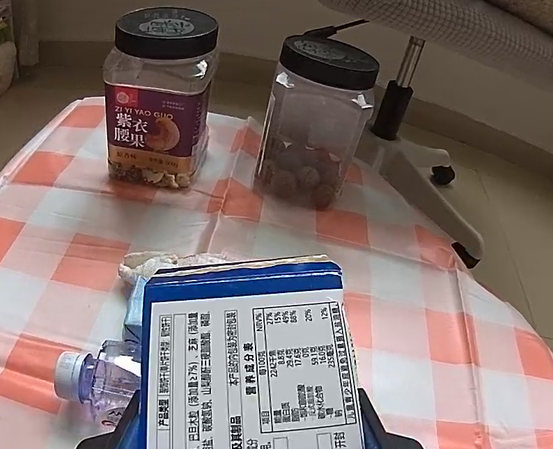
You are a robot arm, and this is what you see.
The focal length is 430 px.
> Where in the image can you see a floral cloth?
There isn't a floral cloth in this view.
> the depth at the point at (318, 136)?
0.404 m
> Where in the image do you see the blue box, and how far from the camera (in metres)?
(252, 440), 0.089 m
